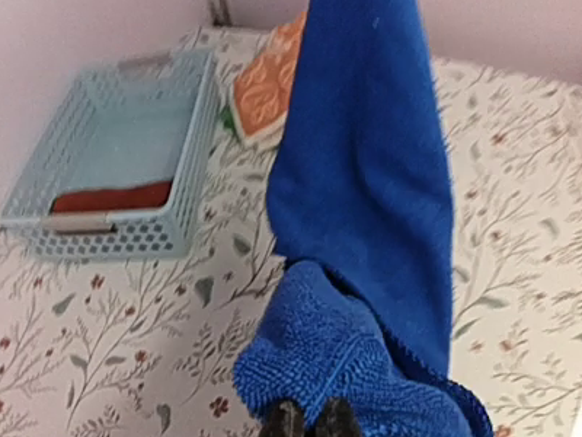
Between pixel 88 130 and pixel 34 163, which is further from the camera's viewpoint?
pixel 88 130

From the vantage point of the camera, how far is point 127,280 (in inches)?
19.50

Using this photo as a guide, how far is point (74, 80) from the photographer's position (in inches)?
24.60

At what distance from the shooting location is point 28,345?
456 millimetres

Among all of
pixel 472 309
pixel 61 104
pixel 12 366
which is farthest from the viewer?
pixel 61 104

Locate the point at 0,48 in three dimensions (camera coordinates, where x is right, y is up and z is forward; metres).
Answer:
(-0.373, 0.206, 0.533)

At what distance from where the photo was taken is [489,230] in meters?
0.462

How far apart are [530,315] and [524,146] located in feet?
0.724

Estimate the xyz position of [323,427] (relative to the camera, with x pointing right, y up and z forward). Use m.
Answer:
(0.006, -0.037, 0.083)

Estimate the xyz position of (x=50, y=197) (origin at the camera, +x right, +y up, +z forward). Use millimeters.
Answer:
(-293, 21, 557)

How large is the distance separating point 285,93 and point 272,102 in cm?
2.0

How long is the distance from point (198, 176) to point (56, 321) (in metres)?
0.222

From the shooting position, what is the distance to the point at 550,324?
387 millimetres

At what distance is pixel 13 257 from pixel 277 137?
35.5 centimetres

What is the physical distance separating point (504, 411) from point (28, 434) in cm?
41.5

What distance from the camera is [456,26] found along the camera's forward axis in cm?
67.5

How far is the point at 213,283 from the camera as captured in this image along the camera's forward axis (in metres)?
0.477

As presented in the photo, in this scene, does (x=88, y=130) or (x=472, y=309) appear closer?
(x=472, y=309)

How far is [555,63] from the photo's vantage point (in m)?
0.632

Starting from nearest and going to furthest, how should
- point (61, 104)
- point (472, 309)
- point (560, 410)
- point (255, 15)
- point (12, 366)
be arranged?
point (560, 410), point (472, 309), point (12, 366), point (61, 104), point (255, 15)

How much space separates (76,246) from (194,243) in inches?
5.03

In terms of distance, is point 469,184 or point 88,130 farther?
point 88,130

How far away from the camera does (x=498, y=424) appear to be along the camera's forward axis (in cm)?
34.3
